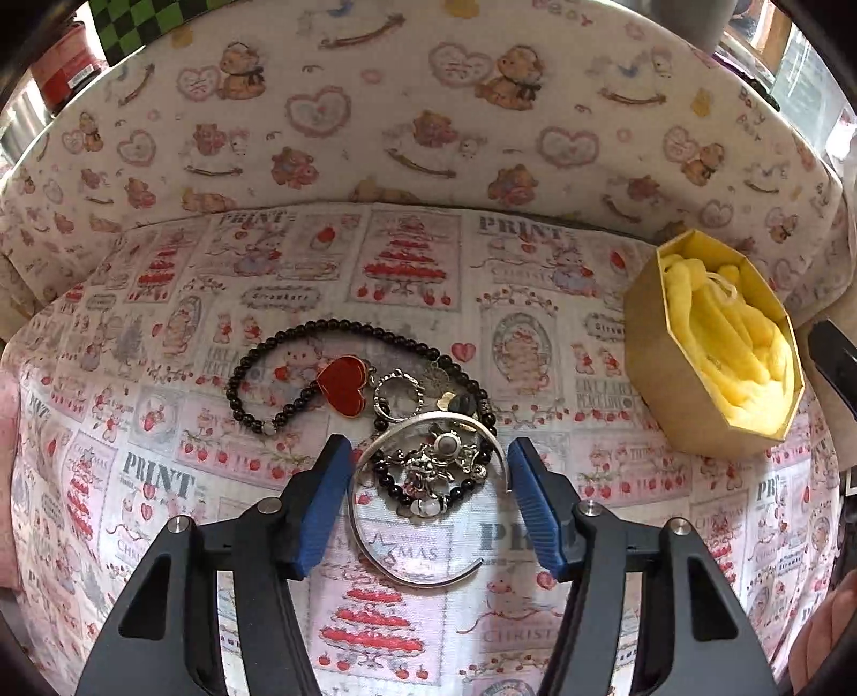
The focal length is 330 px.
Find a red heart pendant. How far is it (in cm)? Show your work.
Position in the image: (343, 386)
Endpoints: (329, 364), (365, 403)
Size in pixels = sqrt((365 - 329)^2 + (403 - 364)^2) = 53 px
True size: about 2.1 cm
Depth = focal length * true size / size in pixels = 330 * 2.1 / 53 = 13.1 cm
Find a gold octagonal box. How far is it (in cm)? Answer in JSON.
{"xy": [658, 375], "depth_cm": 12.0}
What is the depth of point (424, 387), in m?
0.135
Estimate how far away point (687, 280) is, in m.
0.110
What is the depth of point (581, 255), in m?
0.170
